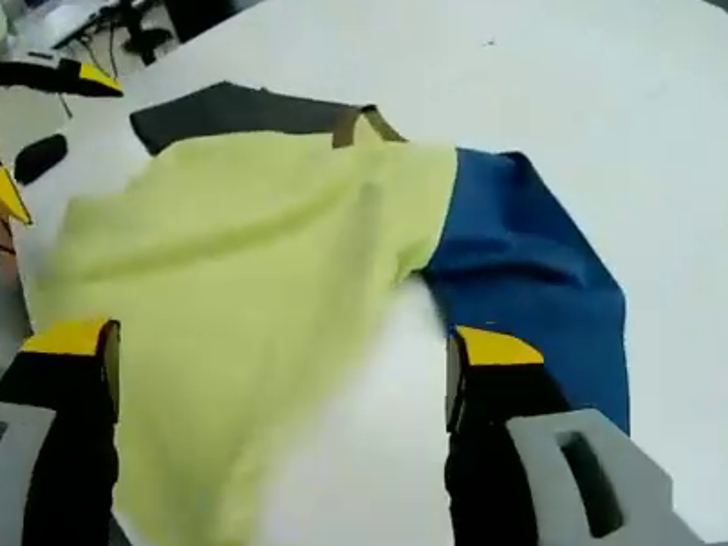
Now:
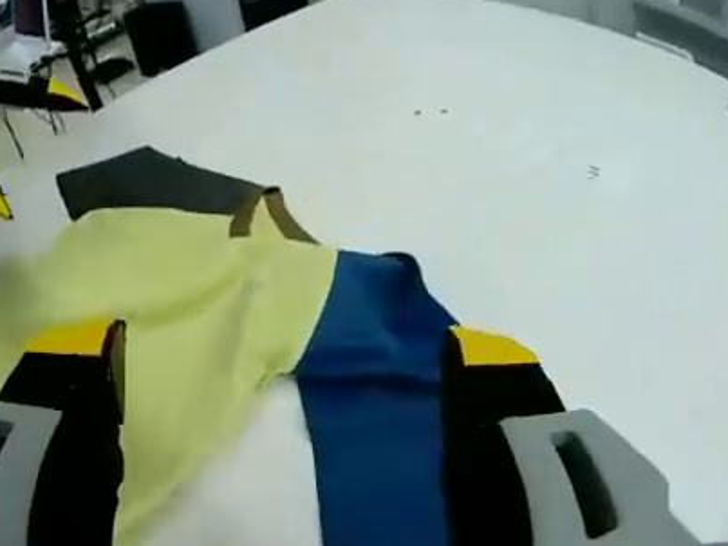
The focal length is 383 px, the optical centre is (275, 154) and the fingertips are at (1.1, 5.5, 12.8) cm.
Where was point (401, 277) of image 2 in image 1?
[515, 175]
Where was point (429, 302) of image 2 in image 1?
[543, 195]
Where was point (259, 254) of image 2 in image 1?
[372, 159]
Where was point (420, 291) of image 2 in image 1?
[534, 186]
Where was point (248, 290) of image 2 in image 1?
[367, 193]
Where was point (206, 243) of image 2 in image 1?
[310, 157]
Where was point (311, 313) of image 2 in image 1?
[440, 207]
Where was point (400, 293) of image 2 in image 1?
[516, 187]
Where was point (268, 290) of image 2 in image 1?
[389, 190]
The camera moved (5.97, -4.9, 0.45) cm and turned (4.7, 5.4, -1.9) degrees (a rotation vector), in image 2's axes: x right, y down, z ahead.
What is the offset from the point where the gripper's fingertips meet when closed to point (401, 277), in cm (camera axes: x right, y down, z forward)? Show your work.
In image 1: (515, 175)
Lens distortion: too large to triangulate
Depth by eye ≈ 24.0 cm
Right of the camera ≈ 8.6 cm
Down from the camera ≈ 8.3 cm
Offset = (right, down, depth) - fingertips = (8.6, 8.3, 24.0) - (1.1, 5.5, 12.8) = (7.5, 2.8, 11.2) cm
If I closed now, would that point be between the fingertips? no
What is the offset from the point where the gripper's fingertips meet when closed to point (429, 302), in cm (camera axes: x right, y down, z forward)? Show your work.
In image 1: (543, 195)
Lens distortion: too large to triangulate
Depth by eye ≈ 22.6 cm
Right of the camera ≈ 10.2 cm
Down from the camera ≈ 9.8 cm
Offset = (right, down, depth) - fingertips = (10.2, 9.8, 22.6) - (1.1, 5.5, 12.8) = (9.1, 4.3, 9.8) cm
If I closed now, would that point be between the fingertips? no
